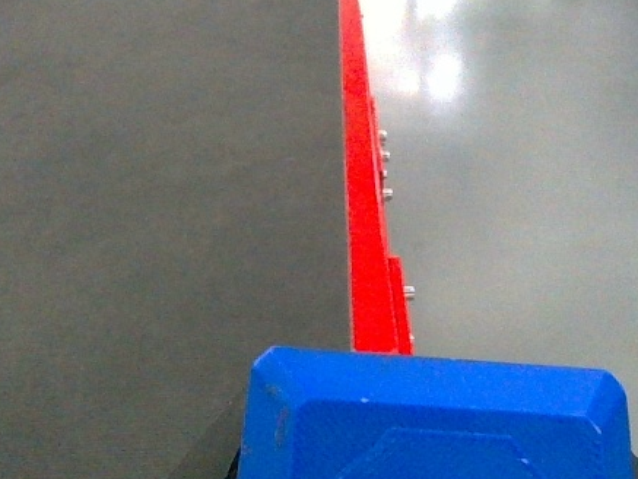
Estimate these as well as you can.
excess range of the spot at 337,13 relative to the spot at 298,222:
37.8 centimeters
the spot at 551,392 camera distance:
6.4 centimeters
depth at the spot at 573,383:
6.5 centimeters
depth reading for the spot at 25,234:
51.7 centimeters
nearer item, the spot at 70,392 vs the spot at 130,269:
the spot at 70,392
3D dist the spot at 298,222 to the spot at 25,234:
23.3 centimeters
